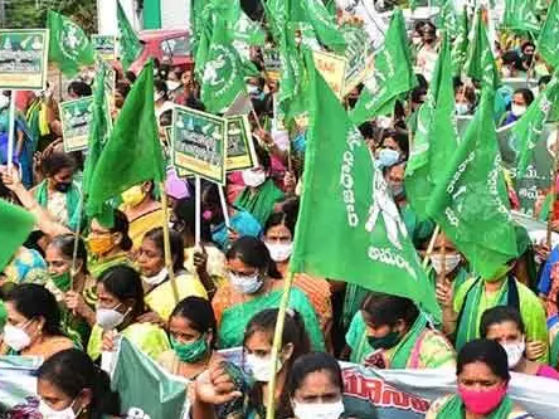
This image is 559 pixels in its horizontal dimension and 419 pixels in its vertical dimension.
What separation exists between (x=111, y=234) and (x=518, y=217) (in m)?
2.63

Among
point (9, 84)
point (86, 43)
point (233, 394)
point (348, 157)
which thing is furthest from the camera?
point (86, 43)

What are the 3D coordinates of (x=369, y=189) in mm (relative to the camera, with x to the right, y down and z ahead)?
(269, -60, 3619)

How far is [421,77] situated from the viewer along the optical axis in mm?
12820

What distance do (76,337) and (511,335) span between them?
2024 millimetres

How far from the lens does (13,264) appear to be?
6359 mm

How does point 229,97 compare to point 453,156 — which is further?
point 229,97

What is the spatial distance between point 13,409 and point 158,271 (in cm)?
139

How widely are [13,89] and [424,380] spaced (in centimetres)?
596

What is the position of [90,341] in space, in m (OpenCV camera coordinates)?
(-0.86, 0.60, 5.53)

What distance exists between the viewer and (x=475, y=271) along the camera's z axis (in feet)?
18.0

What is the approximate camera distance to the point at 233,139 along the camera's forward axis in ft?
24.8

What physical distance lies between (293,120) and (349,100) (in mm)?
1782

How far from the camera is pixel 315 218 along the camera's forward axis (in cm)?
343

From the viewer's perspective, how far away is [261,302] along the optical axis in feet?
18.0

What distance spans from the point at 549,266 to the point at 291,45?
476 cm

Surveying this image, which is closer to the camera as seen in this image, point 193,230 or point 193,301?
point 193,301

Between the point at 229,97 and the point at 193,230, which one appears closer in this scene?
the point at 193,230

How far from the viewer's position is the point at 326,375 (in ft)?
12.5

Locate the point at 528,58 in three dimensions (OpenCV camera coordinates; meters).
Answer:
(3.38, -2.05, 16.48)

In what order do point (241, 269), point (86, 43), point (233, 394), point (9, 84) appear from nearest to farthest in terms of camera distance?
point (233, 394)
point (241, 269)
point (9, 84)
point (86, 43)

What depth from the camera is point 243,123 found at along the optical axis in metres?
7.50

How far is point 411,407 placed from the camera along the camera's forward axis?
15.1ft
